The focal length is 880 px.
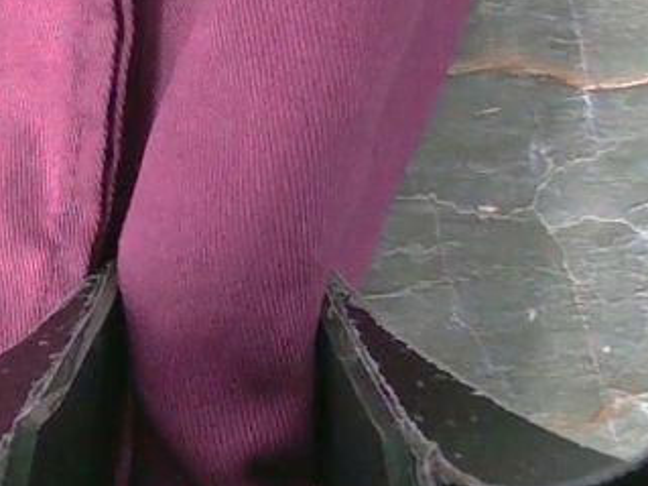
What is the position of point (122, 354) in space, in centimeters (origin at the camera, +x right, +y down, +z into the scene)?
(-3.0, 1.6, 12.7)

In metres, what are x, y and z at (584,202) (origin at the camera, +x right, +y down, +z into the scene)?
(0.050, -0.008, 0.177)

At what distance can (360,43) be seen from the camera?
129mm

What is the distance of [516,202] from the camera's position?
0.178 meters

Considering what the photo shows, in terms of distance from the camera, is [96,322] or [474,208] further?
[474,208]

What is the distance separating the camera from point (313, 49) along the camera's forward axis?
0.126 meters

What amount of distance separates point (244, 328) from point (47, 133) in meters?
0.058

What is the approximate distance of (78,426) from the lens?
0.095 metres

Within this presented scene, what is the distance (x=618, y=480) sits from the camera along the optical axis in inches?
1.62

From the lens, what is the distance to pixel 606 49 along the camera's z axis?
175 millimetres

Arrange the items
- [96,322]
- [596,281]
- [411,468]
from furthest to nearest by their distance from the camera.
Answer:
[596,281] → [96,322] → [411,468]

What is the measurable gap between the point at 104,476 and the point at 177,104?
53 mm

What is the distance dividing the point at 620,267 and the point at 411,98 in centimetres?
5.7

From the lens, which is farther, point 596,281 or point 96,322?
point 596,281

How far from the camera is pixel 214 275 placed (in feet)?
0.400

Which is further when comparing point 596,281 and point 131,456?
point 596,281

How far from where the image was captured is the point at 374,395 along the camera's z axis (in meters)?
0.093

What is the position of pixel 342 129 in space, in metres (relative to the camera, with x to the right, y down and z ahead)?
(0.002, -0.017, 0.128)

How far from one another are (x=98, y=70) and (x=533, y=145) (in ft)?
0.281

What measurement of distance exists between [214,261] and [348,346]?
24 mm

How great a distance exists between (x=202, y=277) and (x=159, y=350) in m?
0.013

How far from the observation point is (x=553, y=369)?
0.586 feet

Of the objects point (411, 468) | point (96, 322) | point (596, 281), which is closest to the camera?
point (411, 468)
